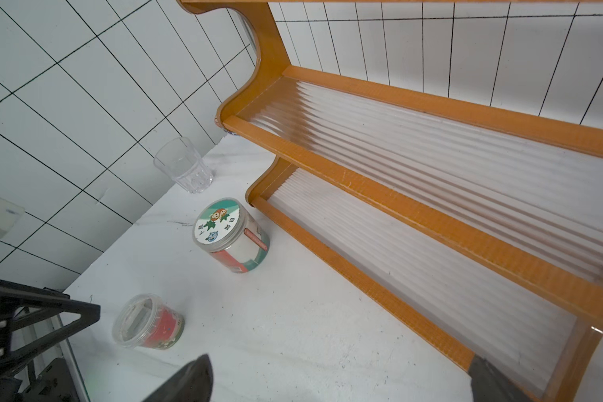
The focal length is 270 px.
Q: State the lateral offset of the jar seen at <228, 235> with respect to the gripper tips. (Unit: cm) Round it. Format: JSON Positive means left.
A: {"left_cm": 16}
Q: Question for the scene: gripper goes 10 cm ahead in its facing direction — is the jar seen at <228, 235> still beyond it? Format: JSON
A: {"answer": true}
